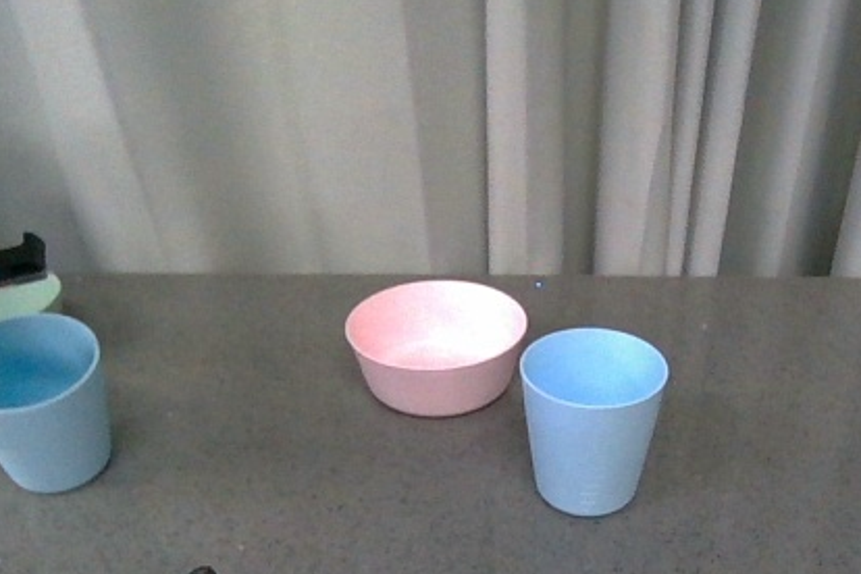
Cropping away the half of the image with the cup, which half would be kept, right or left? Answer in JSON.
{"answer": "left"}
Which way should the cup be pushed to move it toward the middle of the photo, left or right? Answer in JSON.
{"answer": "left"}
